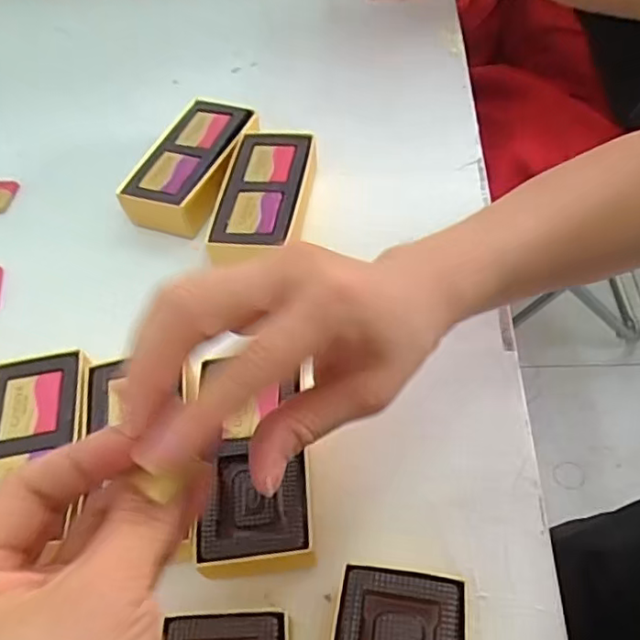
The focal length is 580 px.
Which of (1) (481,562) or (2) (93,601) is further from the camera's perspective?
(1) (481,562)

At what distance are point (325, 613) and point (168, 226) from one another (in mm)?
283

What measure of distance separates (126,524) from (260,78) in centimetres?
46.2

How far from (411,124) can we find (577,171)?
186 mm

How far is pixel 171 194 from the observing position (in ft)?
1.372

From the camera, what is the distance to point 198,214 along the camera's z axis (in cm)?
41.4

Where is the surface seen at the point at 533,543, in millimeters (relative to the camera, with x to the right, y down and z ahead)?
(106, 111, 285)

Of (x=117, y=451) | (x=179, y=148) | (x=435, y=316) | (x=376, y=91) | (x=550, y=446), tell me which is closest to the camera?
(x=117, y=451)

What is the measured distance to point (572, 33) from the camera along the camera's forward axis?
0.749 m

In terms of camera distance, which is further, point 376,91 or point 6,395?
point 376,91

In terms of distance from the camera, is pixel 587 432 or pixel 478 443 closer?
pixel 478 443

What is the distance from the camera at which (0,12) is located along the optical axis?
0.628 meters

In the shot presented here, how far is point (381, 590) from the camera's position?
0.253 m

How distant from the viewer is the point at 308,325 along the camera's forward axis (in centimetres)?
19.1

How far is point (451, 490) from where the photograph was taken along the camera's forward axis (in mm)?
306

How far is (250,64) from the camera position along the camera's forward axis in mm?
551

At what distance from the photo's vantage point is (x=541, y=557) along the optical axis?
0.280 metres

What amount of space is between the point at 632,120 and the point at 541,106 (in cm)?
11.2

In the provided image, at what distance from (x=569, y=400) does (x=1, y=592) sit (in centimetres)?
110.5

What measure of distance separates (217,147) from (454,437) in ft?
0.899

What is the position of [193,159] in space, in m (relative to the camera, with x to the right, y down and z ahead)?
(-0.093, -0.118, 0.436)

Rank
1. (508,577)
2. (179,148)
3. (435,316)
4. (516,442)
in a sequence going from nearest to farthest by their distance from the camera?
(435,316), (508,577), (516,442), (179,148)

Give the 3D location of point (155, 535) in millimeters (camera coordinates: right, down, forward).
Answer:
(-52, 69, 183)
